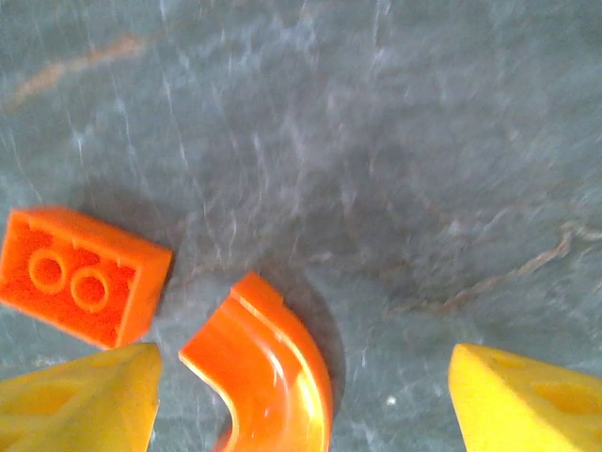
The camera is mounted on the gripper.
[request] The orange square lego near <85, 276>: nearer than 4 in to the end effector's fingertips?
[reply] yes
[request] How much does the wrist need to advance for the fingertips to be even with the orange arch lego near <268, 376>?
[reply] Roughly 2 cm.
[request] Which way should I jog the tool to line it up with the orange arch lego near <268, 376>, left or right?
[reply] Left, that's it.
